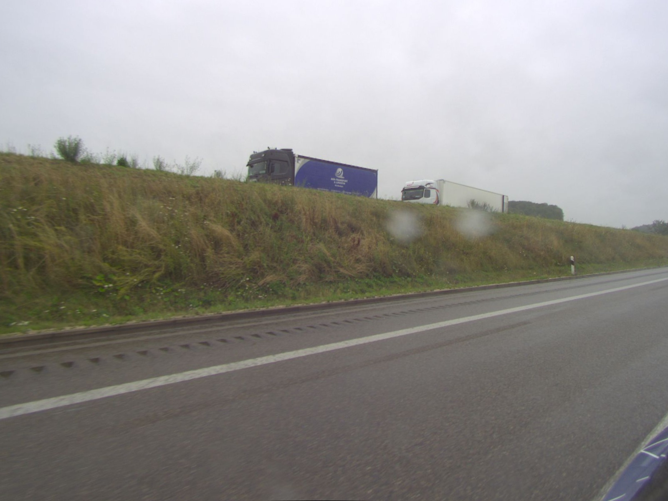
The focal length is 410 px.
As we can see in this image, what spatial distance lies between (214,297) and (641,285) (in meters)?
16.4

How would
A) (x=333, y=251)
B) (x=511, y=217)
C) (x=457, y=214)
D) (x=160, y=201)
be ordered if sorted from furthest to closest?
(x=511, y=217)
(x=457, y=214)
(x=333, y=251)
(x=160, y=201)

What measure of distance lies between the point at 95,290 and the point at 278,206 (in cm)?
870

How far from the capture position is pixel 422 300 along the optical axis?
37.3 feet

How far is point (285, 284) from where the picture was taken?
13050 millimetres

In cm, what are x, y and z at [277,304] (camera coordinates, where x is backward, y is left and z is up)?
(-983, 134, -125)

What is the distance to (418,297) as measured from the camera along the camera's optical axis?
42.7 feet

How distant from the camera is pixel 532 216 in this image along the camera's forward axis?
38.4 metres

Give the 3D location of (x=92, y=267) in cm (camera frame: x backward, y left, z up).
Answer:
(-971, 577, -40)

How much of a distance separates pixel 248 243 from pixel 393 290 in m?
4.89

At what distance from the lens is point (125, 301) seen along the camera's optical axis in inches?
382

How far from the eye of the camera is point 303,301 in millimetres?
10879

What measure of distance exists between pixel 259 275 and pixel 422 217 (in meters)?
13.8

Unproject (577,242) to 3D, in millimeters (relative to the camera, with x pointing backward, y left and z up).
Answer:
(-36747, -21123, 649)

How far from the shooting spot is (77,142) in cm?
1411

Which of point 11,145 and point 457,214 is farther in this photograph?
point 457,214

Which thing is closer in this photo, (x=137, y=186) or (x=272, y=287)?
(x=272, y=287)

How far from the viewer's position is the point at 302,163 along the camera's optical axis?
1058 inches

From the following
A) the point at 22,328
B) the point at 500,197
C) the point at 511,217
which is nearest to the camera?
the point at 22,328

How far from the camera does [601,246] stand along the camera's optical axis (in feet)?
131

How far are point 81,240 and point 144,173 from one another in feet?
18.4

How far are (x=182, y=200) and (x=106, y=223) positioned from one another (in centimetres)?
347

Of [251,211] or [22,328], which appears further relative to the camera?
[251,211]
